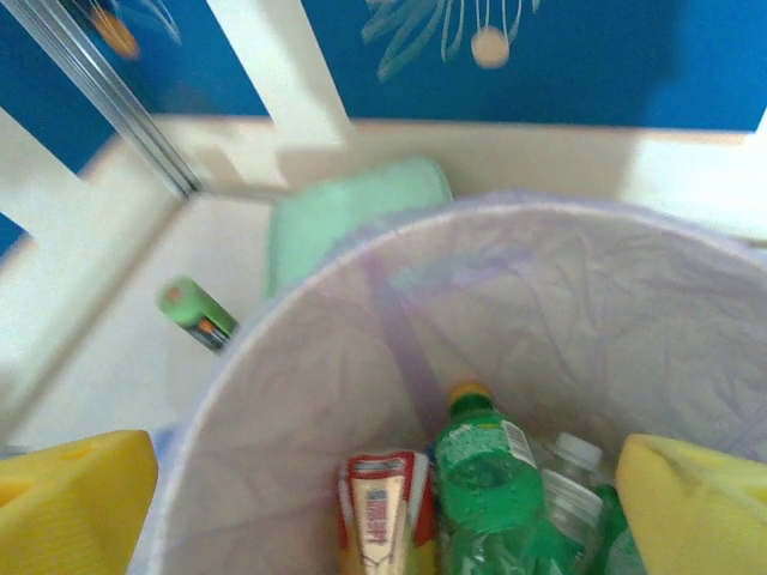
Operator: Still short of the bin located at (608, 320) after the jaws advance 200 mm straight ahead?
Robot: nope
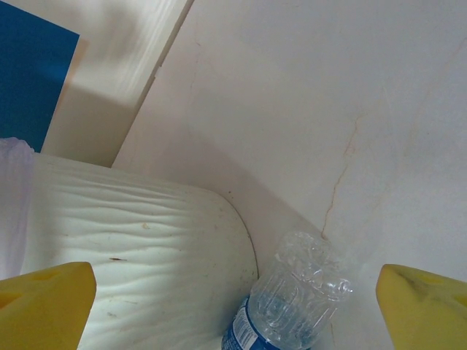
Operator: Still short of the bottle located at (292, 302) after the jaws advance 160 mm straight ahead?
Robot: nope
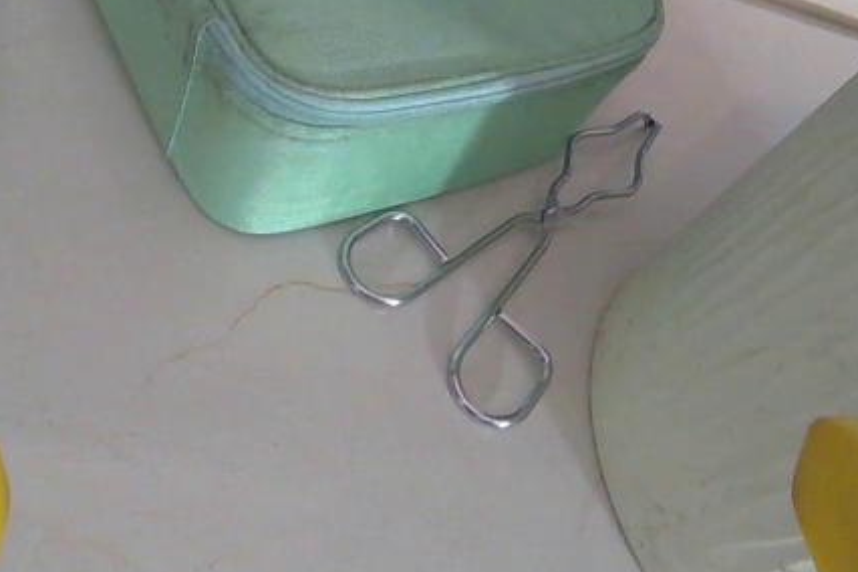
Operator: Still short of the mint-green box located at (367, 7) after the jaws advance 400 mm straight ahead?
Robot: nope
